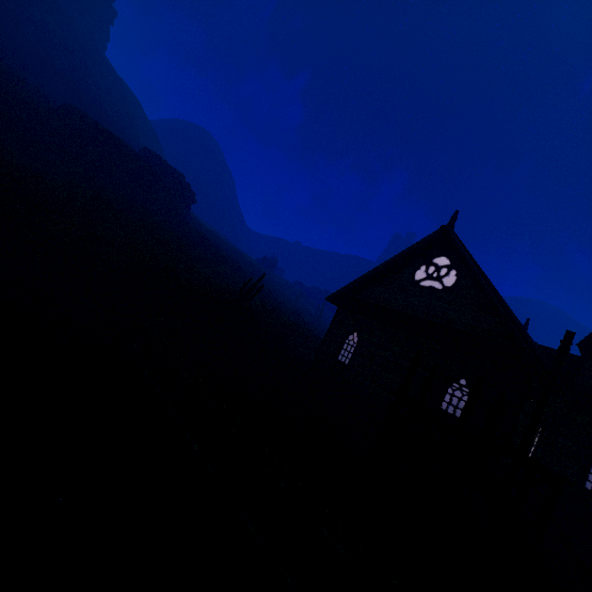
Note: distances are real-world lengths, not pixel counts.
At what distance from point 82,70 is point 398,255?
60.3 m

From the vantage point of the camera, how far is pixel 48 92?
37247 millimetres

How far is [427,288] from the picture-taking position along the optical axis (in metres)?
14.8

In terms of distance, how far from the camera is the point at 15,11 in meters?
39.1

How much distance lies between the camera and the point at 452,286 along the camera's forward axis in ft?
45.6

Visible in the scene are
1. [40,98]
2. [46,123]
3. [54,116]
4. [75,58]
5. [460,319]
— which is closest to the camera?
[460,319]

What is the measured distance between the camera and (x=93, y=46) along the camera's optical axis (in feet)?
169

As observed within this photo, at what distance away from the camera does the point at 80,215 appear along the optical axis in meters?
18.1

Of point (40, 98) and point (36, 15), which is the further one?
point (36, 15)

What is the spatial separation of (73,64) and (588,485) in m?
73.2

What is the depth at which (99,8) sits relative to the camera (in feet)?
178

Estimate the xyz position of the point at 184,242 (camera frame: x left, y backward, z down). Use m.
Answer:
(10.77, -29.37, -5.25)

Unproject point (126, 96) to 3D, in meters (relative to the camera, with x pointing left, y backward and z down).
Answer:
(31.93, -56.77, -37.77)

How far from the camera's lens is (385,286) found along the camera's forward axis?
16.7 metres

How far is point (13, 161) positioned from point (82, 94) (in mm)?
36796

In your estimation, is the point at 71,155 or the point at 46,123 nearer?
the point at 71,155

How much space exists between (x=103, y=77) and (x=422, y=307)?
6668 centimetres

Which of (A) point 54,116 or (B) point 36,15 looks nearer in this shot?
(A) point 54,116

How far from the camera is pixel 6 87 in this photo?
26940 mm

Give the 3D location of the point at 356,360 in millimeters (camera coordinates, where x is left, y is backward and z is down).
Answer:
(-3255, -16127, 3467)

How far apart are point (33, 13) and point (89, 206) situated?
45.2 meters

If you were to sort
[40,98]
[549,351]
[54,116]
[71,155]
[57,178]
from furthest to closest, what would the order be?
[40,98]
[54,116]
[71,155]
[57,178]
[549,351]

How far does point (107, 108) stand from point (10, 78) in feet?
77.8
